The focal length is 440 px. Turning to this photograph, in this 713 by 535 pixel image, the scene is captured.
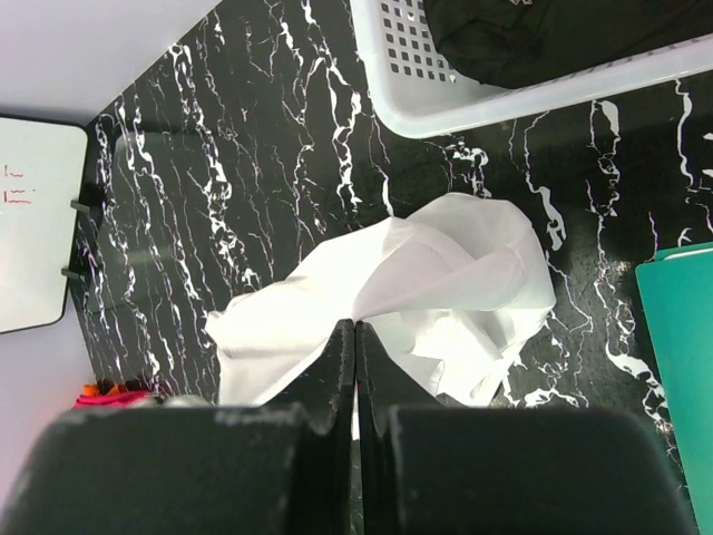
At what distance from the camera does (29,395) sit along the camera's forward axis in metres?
0.81

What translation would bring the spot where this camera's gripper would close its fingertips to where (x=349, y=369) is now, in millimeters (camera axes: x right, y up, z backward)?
(-1, -3, 50)

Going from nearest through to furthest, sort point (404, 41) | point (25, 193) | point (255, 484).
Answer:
1. point (255, 484)
2. point (404, 41)
3. point (25, 193)

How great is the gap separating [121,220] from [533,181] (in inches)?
25.09

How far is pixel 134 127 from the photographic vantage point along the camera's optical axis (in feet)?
2.11

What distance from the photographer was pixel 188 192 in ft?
1.97

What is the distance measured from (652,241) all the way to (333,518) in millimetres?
335

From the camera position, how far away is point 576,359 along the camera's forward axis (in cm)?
35.8

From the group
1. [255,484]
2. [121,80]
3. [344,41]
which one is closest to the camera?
[255,484]

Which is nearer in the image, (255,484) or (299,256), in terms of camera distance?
(255,484)

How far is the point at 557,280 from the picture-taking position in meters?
0.35

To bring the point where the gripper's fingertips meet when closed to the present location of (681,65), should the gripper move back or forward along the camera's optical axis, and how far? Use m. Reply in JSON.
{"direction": "forward", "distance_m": 0.059}

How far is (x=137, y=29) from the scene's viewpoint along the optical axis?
517 mm

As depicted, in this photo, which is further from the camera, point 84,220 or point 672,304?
point 84,220

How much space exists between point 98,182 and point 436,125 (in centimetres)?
66.7

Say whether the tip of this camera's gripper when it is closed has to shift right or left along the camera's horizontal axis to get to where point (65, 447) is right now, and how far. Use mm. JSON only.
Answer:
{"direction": "left", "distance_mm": 20}

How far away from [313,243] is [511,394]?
0.26 meters

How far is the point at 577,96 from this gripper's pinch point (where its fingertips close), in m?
0.19

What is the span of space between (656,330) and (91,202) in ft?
2.71

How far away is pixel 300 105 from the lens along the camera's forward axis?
0.47 meters

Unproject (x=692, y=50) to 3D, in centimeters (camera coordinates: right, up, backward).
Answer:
(15.8, 10.6, -20.6)

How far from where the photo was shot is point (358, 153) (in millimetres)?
439

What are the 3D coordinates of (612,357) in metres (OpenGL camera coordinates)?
(0.199, -0.067, -0.343)

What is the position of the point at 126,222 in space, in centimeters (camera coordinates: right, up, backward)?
(-38.0, 8.1, -70.2)

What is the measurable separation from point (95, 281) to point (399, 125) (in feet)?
2.39

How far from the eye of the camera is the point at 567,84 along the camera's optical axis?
236 mm
